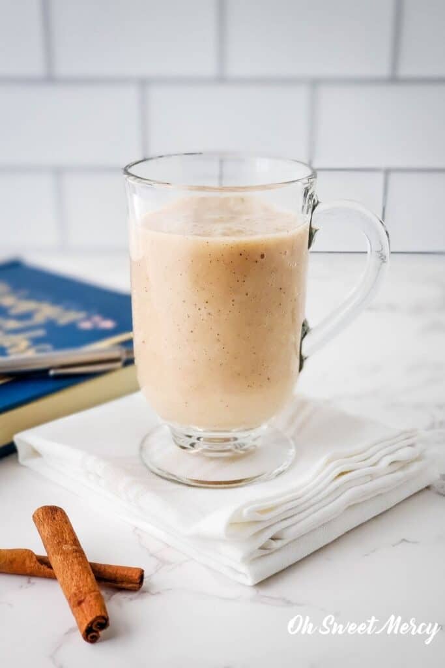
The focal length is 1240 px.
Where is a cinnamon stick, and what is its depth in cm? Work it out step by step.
Location: (73, 571)
Edges: (45, 505), (98, 639)
Span in the image = √((98 − 45)² + (639 − 505)²) = 144 px
Actual span ≈ 5.4 cm
Depth = focal length × actual span / span in the image = 1240 × 5.4 / 144 = 46.5 cm
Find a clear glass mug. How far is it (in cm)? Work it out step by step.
Location: (228, 305)
Edges: (212, 484), (244, 156)
Span in the image = √((244 − 212)² + (484 − 156)²) = 330 px
Actual span ≈ 13.9 cm
Depth = focal length × actual span / span in the image = 1240 × 13.9 / 330 = 52.2 cm
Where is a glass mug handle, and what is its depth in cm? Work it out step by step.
Location: (364, 282)
Edges: (300, 368), (364, 206)
Span in the image = √((364 − 300)² + (368 − 206)²) = 174 px
Actual span ≈ 7.6 cm
Depth = focal length × actual span / span in the image = 1240 × 7.6 / 174 = 54.2 cm
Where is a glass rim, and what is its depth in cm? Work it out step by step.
Location: (221, 188)
Edges: (123, 172), (315, 172)
Span in the image = 315 − 123 = 192 px
Actual span ≈ 8.0 cm
Depth = focal length × actual span / span in the image = 1240 × 8.0 / 192 = 51.7 cm
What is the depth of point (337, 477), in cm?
51.6
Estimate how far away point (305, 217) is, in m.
0.526
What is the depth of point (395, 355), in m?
0.710
